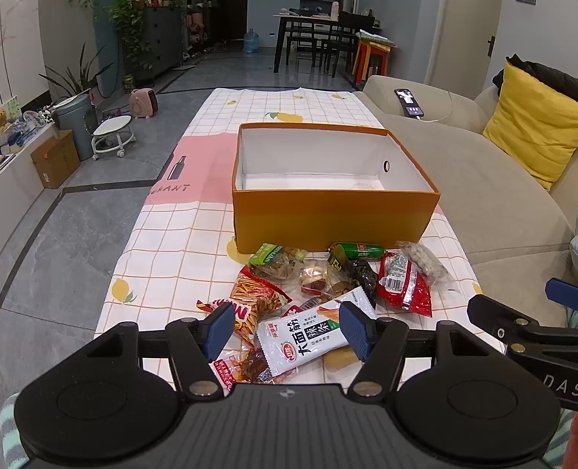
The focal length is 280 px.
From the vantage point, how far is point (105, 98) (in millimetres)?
2057

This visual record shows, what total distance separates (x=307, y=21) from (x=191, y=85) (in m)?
1.540

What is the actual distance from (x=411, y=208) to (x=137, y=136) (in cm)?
179.3

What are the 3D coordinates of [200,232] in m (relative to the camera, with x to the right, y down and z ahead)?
(-0.141, -0.004, 0.434)

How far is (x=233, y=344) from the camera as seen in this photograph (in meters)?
0.308

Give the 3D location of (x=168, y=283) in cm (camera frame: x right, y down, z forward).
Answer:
(-16.8, 6.8, 35.9)

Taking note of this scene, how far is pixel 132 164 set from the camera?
1.324 meters

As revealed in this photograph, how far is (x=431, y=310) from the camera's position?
12.69 inches

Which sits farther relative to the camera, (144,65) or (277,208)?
(144,65)

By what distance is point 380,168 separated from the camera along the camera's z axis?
555mm

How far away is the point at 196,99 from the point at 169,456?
2505 mm

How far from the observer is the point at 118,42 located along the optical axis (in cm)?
194.4

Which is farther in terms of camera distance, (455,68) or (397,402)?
(455,68)

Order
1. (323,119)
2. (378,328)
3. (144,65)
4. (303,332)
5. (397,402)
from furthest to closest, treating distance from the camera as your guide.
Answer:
(144,65)
(323,119)
(303,332)
(378,328)
(397,402)

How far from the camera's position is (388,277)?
354 mm

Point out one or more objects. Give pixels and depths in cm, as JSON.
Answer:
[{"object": "red pack", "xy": [404, 283], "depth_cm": 34.3}, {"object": "green sausage", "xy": [359, 249], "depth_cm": 39.7}, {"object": "cardboard box", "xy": [55, 160], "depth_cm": 111.1}, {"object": "open orange box", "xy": [333, 215], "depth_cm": 36.8}, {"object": "orange-striped pack", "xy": [255, 297], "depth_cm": 29.8}, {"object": "white spicy-strip pack", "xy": [304, 339], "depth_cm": 29.0}]

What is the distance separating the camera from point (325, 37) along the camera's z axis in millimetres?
3195

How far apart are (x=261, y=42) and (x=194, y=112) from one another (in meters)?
3.364
